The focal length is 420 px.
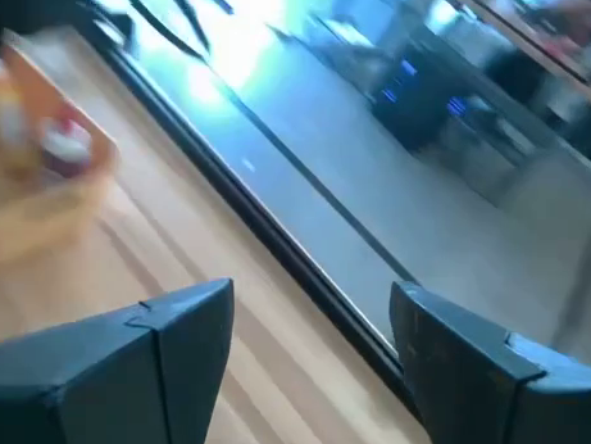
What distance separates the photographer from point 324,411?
36.0 cm

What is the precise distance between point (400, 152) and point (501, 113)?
64.6 centimetres

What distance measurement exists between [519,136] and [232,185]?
285.4cm

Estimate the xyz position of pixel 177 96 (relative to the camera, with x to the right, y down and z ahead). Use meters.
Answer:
(-0.587, -0.620, 2.032)

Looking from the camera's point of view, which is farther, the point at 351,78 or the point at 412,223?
the point at 351,78

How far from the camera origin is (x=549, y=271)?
8.381ft

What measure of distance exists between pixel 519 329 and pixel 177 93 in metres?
2.051

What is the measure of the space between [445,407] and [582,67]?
3044mm

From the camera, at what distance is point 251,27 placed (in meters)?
2.946

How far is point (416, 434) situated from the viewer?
1.268 feet

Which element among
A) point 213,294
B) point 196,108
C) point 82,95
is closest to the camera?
point 213,294

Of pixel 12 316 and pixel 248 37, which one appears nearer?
pixel 12 316

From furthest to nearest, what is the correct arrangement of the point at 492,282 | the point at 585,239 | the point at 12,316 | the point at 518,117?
the point at 585,239
the point at 518,117
the point at 492,282
the point at 12,316

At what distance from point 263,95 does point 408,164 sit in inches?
39.34

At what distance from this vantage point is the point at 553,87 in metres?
2.602

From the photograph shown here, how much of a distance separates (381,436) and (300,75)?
2.698m

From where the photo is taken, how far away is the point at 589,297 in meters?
2.565

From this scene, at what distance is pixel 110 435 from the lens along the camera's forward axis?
0.043 metres

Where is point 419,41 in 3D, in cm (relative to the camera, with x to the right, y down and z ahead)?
(78.5, -114.3, 266.1)

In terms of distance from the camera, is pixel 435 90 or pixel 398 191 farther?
pixel 435 90

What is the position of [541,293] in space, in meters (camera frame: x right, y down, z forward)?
(1.372, 0.398, 2.357)

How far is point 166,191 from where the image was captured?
1.445ft

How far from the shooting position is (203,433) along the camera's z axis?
0.253 feet
